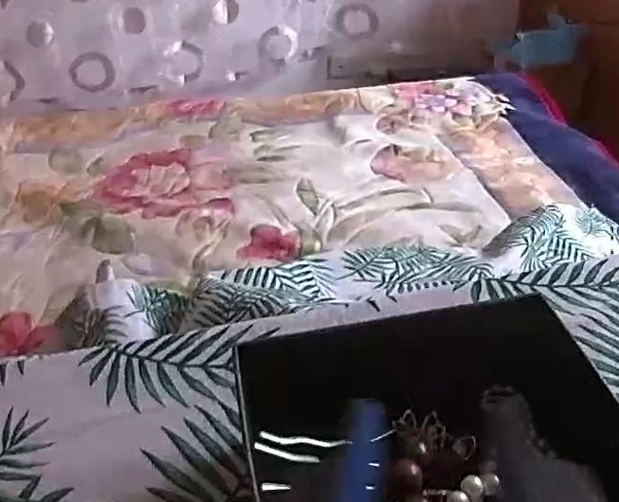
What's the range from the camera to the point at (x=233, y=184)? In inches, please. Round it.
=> Approx. 40 in
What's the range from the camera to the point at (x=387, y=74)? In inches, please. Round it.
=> Approx. 82 in
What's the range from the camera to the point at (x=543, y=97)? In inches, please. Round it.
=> Approx. 53 in
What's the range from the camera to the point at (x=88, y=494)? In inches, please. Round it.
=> Approx. 9 in
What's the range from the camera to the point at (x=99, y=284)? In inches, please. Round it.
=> Approx. 26 in
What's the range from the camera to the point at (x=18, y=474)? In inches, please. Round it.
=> Approx. 9 in
